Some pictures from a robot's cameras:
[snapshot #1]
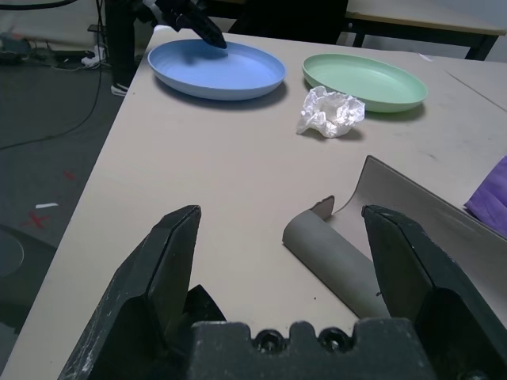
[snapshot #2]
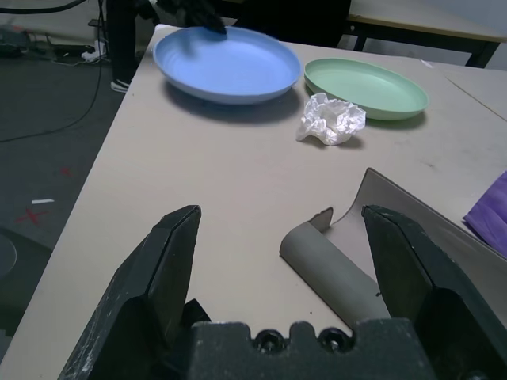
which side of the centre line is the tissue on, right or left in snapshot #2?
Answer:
Right.
